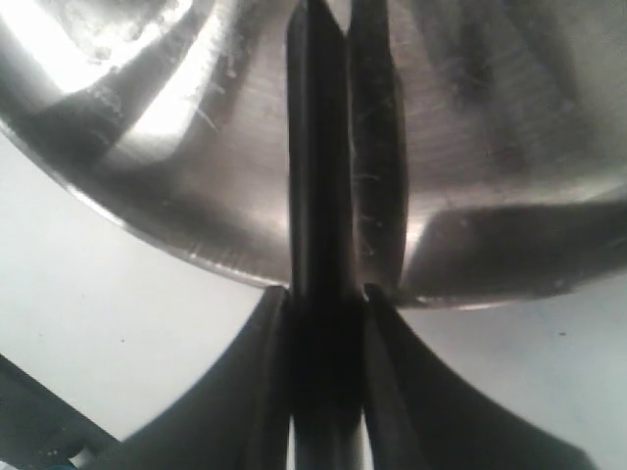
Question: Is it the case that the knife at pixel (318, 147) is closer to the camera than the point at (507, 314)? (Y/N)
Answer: Y.

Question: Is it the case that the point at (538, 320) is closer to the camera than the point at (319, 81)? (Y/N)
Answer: N.

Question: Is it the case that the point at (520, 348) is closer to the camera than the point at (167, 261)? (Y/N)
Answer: Y.

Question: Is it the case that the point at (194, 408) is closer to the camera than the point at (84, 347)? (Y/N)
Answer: Y.

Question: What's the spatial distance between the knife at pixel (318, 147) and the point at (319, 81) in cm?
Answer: About 1.5 cm.

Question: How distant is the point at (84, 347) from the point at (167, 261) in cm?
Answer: About 6.0 cm.

